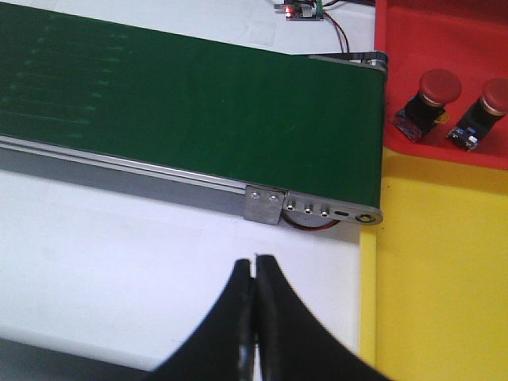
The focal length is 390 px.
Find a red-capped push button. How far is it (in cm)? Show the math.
Position in the image: (440, 85)
Edge pixels: (420, 86), (460, 86)
Size in pixels = 460 - 420 = 40 px
Actual size ≈ 3.7 cm
Distance from the camera = focal length × actual size / size in pixels = 390 × 3.7 / 40 = 36.1 cm
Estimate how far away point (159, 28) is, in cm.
49.2
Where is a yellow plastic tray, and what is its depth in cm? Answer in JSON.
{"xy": [434, 321], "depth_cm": 34.3}
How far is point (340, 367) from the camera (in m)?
0.062
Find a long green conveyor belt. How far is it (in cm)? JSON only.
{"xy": [191, 110], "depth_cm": 35.0}
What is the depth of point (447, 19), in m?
0.512
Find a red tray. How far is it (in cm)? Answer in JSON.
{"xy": [459, 37], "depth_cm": 50.1}
